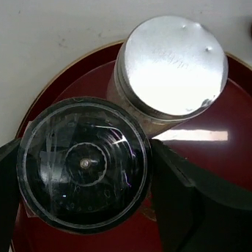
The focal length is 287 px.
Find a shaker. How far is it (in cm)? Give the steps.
Location: (174, 66)
Edge pixels: (128, 37), (206, 109)
Apparent span = √((206 − 128)² + (109 − 37)²) = 106 px
Physical span ≈ 5.6 cm
Depth = focal length × physical span / apparent span = 287 × 5.6 / 106 = 15.2 cm
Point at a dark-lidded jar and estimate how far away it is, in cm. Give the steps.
Location: (83, 150)
Edge pixels: (80, 98), (86, 233)
Apparent span = √((86 − 80)² + (233 − 98)²) = 135 px
Physical span ≈ 6.2 cm
Depth = focal length × physical span / apparent span = 287 × 6.2 / 135 = 13.2 cm
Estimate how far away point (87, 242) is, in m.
0.27
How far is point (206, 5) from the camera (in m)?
0.33
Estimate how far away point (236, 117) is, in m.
0.30
